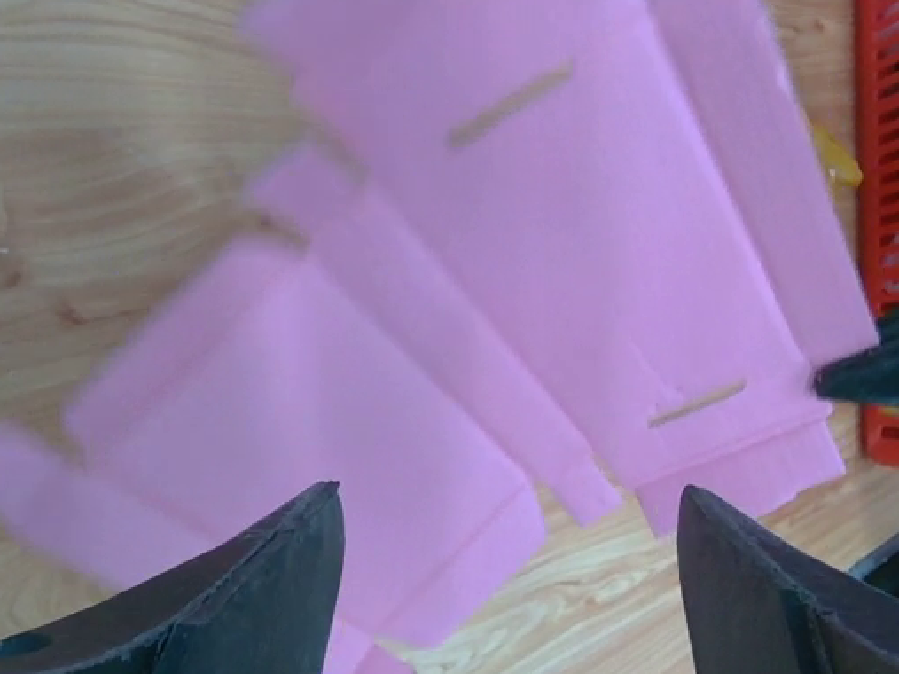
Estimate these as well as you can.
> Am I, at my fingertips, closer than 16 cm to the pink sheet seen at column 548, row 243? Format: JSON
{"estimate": true}
